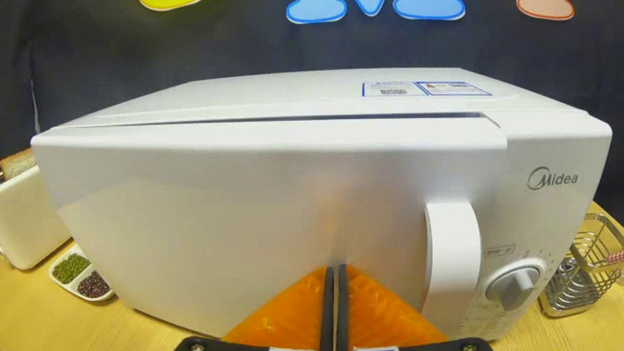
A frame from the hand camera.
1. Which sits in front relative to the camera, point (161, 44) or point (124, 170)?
Point (124, 170)
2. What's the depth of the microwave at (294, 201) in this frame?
12.7 centimeters
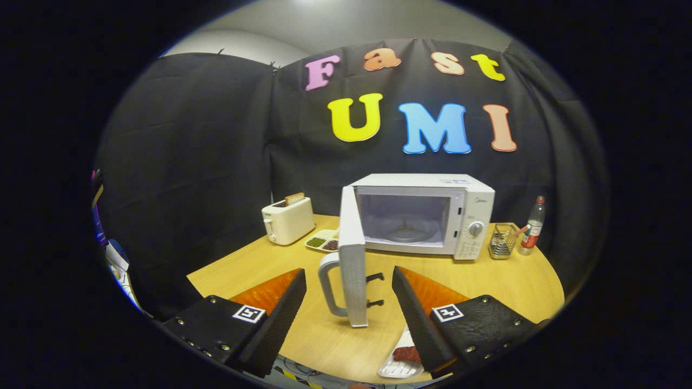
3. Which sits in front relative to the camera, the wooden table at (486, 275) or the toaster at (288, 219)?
The wooden table
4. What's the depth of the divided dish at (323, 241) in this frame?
64.1 centimeters
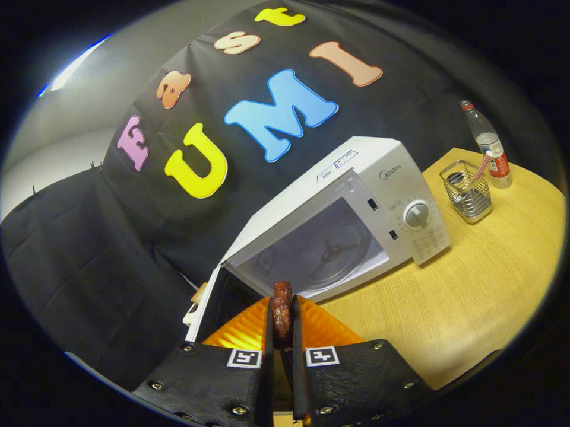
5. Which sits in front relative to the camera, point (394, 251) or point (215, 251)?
Point (394, 251)
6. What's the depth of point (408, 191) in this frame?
21.6 centimeters
